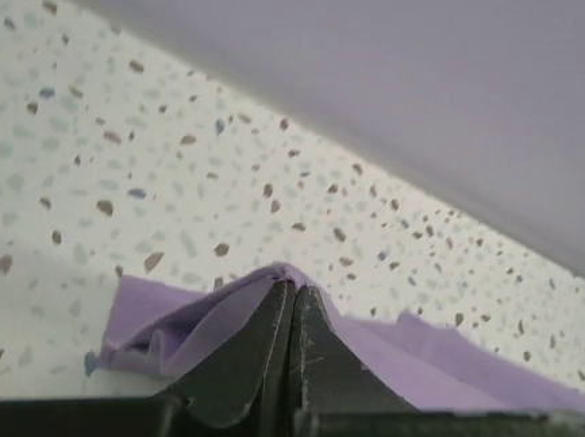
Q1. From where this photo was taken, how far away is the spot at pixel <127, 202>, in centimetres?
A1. ~56.6 cm

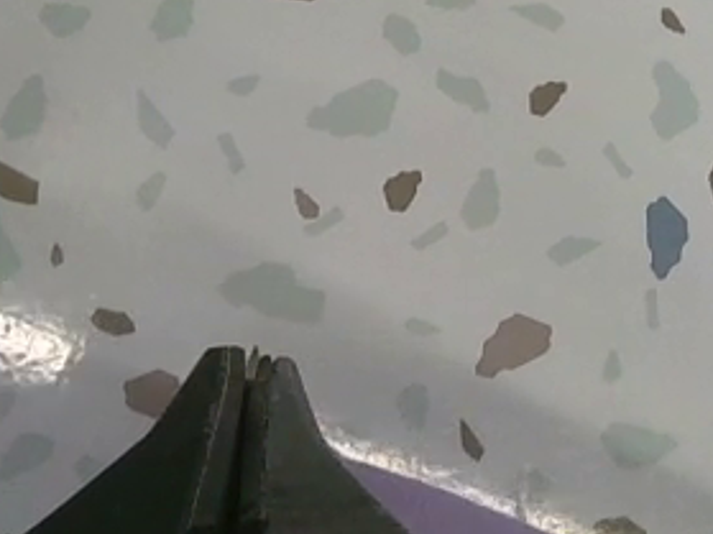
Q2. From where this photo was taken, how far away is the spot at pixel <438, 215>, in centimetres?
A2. ~25.9 cm

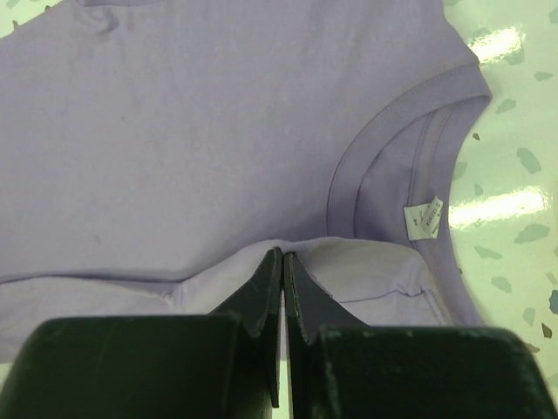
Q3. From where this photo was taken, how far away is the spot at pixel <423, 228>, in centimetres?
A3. ~24.4 cm

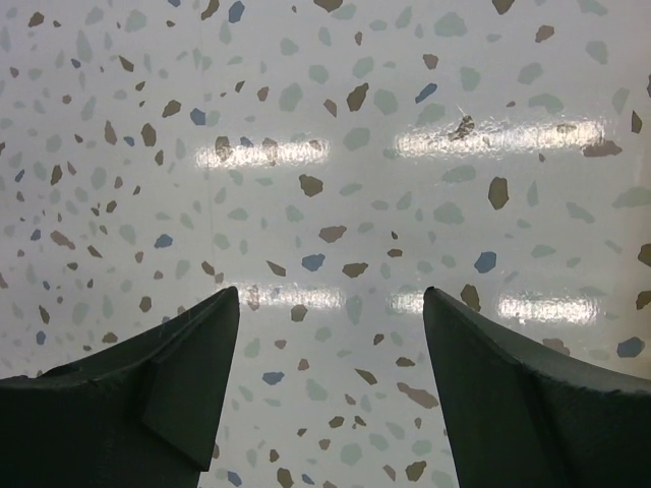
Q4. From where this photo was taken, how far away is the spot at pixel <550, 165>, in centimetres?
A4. ~24.5 cm

